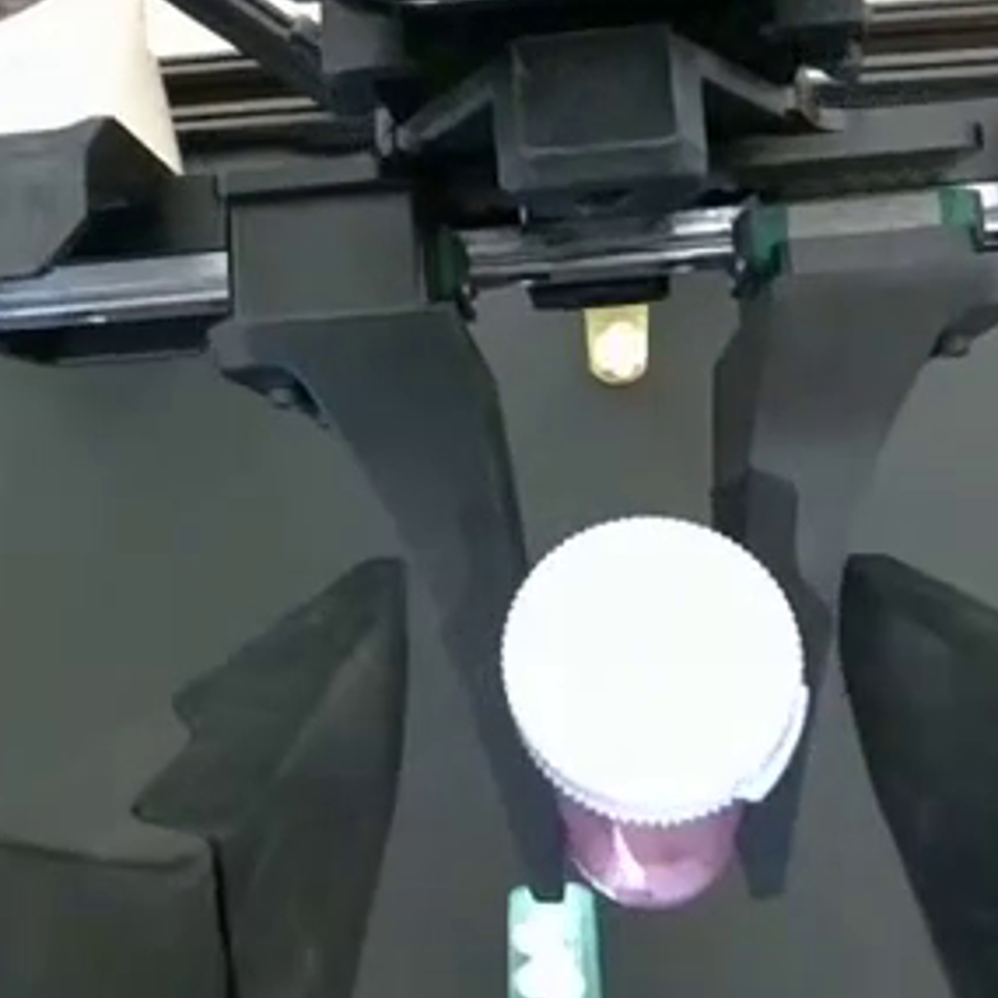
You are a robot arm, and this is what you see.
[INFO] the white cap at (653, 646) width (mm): 27
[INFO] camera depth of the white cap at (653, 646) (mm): 103
